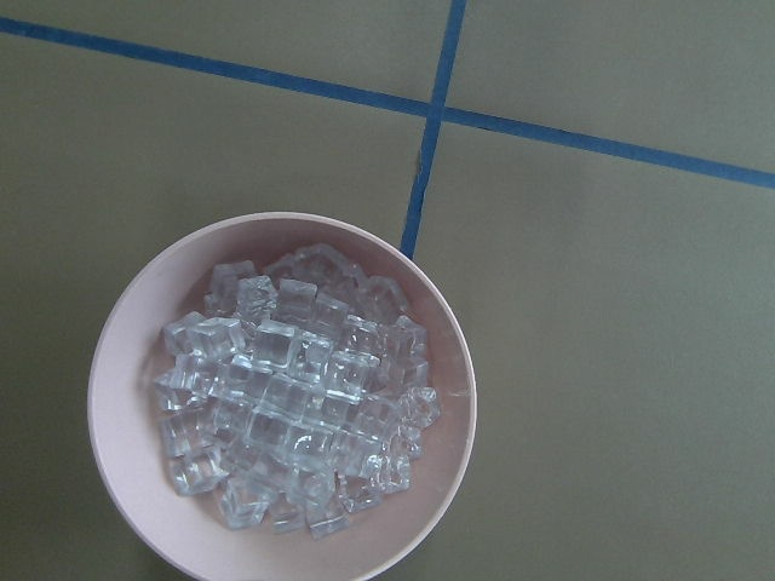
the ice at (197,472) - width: 0.028 m
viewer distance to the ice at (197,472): 0.337 m
